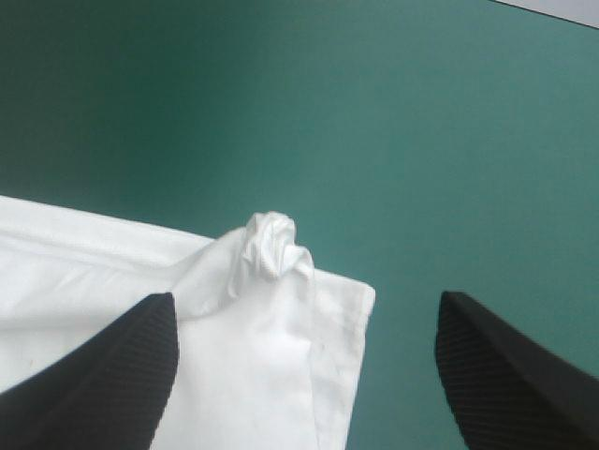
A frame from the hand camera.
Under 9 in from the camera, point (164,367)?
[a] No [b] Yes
[b]
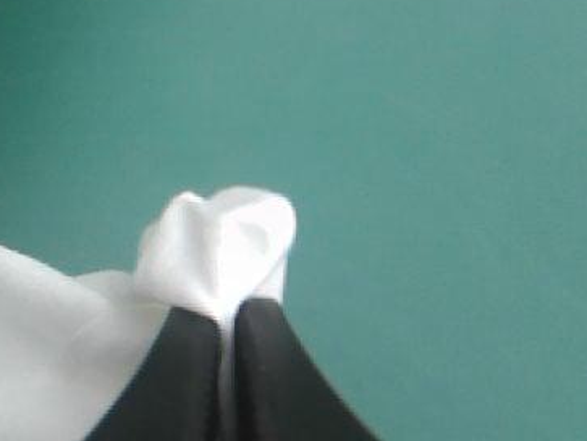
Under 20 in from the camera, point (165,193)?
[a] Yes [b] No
[a]
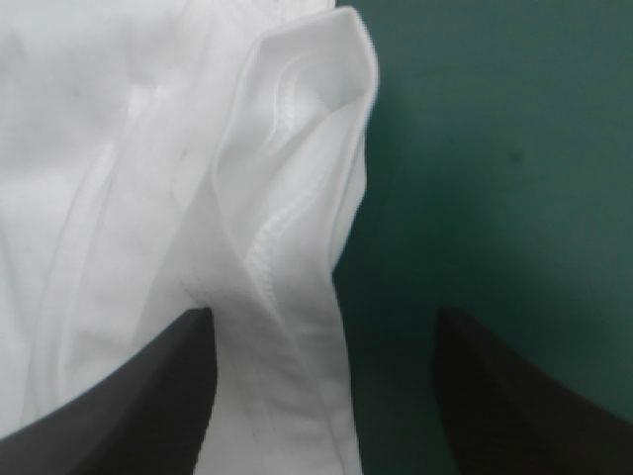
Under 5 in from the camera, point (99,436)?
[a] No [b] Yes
[b]
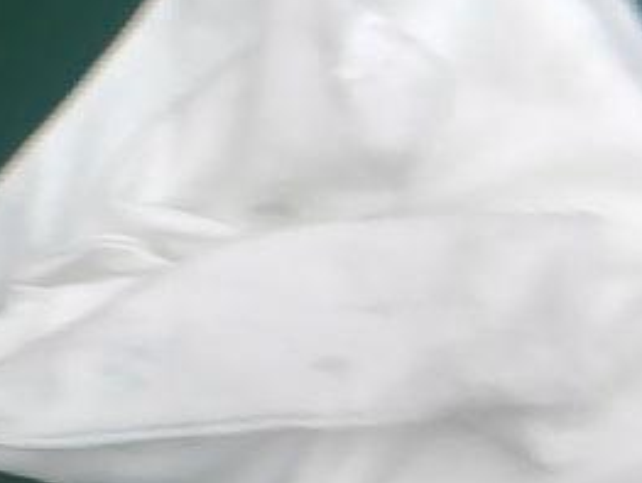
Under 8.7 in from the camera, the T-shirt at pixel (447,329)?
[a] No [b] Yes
[a]
